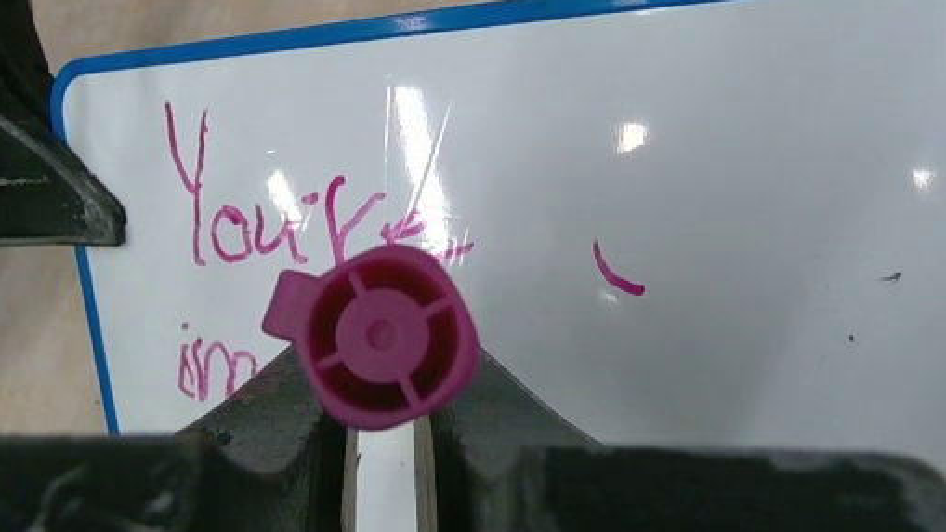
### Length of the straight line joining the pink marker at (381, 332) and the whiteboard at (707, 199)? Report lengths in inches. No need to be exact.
4

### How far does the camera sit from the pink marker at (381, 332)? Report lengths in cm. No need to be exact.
7

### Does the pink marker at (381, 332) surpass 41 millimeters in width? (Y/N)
N

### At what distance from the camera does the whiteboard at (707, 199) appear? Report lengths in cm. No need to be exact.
16

